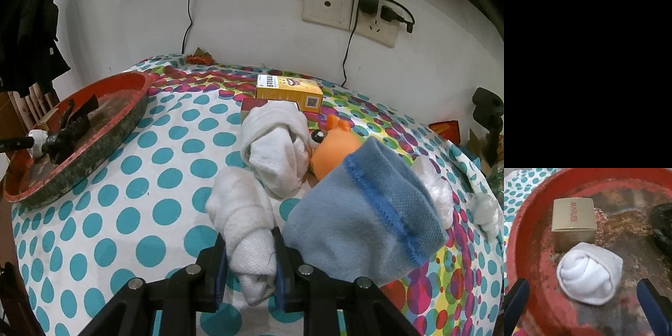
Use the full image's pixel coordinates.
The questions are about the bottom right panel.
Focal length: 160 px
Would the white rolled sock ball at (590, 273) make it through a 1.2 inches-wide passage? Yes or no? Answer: No.
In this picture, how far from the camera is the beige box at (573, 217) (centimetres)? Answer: Close to 15.7 centimetres.
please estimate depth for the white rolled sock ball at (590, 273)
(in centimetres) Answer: Roughly 12.4 centimetres from the viewpoint.
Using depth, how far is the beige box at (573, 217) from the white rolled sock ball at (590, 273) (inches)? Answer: Straight line: 2.4 inches.
